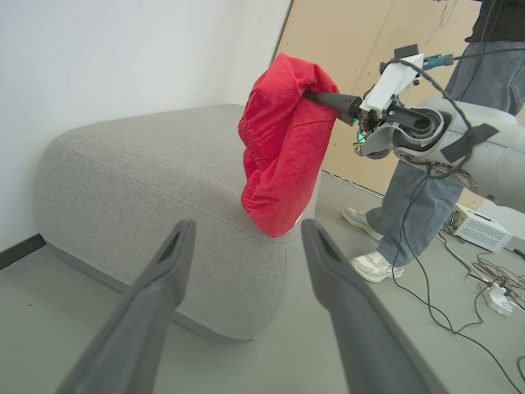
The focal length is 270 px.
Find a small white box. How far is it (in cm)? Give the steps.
Position in the image: (480, 232)
Endpoints: (474, 244), (486, 216)
Size in pixels = sqrt((486 - 474)^2 + (244 - 216)^2) = 30 px
True size: about 18.4 cm
Distance = focal length * true size / size in pixels = 270 * 18.4 / 30 = 165.6 cm
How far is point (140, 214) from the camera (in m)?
0.459
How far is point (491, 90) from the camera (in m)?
0.676
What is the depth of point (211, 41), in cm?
95.2
